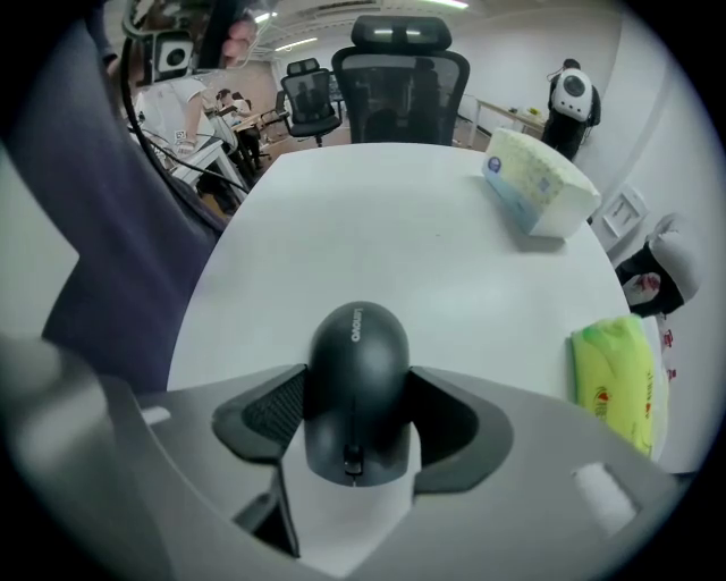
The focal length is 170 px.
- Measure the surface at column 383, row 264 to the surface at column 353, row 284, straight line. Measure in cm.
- I get 3.1cm.
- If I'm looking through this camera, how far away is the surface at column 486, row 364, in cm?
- That's 9.9cm.
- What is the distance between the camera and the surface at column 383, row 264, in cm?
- The camera is 14.4cm from the surface at column 383, row 264.
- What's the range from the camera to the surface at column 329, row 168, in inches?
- Approximately 9.3in.
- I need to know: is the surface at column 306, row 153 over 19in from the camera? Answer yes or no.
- no
